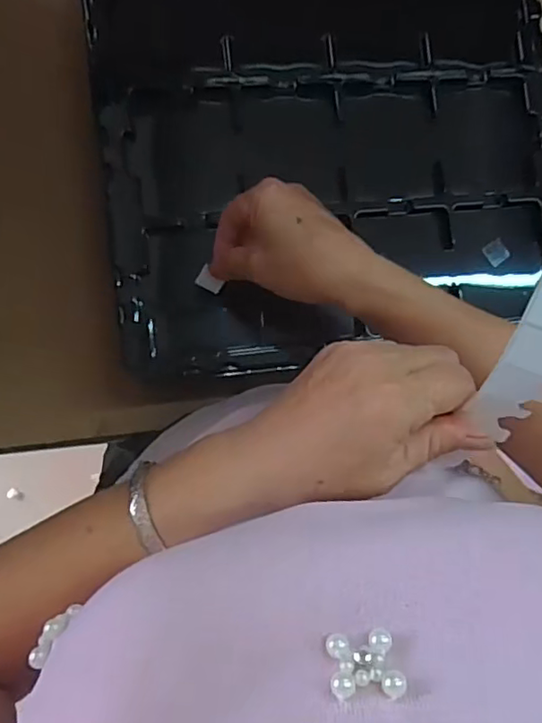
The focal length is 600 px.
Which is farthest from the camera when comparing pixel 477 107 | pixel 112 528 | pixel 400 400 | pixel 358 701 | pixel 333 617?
pixel 477 107

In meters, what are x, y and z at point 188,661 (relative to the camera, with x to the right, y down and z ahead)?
(-0.027, 0.097, 0.197)

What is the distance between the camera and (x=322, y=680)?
0.635 ft

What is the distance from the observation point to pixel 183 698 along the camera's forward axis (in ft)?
0.615

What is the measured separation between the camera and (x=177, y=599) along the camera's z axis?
0.215 metres

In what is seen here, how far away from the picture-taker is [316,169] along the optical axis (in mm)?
479

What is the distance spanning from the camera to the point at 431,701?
186 millimetres

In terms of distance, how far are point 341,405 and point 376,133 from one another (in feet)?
0.977

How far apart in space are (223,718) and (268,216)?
0.853 feet

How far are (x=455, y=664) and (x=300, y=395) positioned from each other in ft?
0.438

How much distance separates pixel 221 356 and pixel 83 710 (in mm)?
291

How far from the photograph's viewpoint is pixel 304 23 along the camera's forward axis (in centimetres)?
47.4

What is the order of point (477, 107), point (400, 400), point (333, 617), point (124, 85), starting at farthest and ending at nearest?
point (477, 107), point (124, 85), point (400, 400), point (333, 617)

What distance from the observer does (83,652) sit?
8.35 inches

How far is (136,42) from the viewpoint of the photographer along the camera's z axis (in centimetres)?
45.2

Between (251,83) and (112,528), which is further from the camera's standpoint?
(251,83)

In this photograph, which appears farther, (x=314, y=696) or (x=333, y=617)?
(x=333, y=617)

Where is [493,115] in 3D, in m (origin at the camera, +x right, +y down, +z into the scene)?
(0.185, -0.205, 0.496)

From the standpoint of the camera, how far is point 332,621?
21.1 centimetres

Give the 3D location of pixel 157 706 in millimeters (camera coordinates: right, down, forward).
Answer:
(-35, 105, 186)

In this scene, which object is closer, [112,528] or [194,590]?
[194,590]

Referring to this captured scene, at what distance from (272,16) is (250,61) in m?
0.040

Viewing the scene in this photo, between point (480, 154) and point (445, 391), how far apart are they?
11.77 inches
